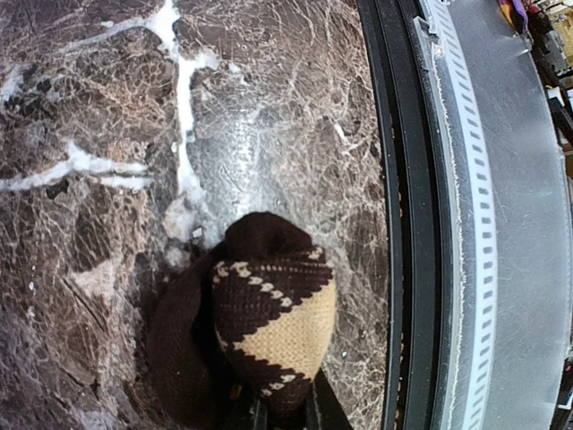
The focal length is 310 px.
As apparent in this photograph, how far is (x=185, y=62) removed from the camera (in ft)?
0.353

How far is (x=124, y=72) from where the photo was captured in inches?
3.78

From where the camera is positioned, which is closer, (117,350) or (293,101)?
(117,350)

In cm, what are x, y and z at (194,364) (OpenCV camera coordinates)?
(-2.4, 4.2, 7.9)

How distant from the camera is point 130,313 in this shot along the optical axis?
90mm

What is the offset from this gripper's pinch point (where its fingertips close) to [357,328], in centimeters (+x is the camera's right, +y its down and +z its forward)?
(3.4, -0.1, 4.0)

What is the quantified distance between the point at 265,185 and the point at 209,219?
0.084 feet

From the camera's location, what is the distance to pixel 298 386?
70 millimetres

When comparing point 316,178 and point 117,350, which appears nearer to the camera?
point 117,350

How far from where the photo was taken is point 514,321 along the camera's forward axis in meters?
0.208

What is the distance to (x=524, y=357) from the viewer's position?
8.73 inches

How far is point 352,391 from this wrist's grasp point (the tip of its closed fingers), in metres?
0.056

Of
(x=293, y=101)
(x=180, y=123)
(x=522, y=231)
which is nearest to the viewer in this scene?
(x=180, y=123)

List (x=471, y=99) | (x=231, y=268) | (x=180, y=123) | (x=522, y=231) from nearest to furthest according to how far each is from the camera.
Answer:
(x=231, y=268)
(x=180, y=123)
(x=471, y=99)
(x=522, y=231)

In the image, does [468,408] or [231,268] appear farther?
[468,408]

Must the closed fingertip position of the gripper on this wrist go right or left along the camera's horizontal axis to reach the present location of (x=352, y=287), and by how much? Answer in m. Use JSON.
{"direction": "right", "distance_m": 0.030}

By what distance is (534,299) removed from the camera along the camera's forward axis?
238mm

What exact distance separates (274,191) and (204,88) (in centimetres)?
4.9

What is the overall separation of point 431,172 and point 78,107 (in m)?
0.181

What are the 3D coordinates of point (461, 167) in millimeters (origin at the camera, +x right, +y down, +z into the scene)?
(123, -33, 181)

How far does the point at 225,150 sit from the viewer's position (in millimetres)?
111

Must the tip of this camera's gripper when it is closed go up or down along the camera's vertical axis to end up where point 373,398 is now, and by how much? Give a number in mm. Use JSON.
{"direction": "down", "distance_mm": 39}

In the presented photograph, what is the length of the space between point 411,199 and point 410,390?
10.7cm

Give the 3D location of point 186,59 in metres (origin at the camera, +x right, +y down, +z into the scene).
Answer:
(-0.037, -0.062, 0.108)

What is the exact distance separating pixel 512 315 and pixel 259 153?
25.5 centimetres

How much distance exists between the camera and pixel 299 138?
127 mm

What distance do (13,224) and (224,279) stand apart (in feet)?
0.242
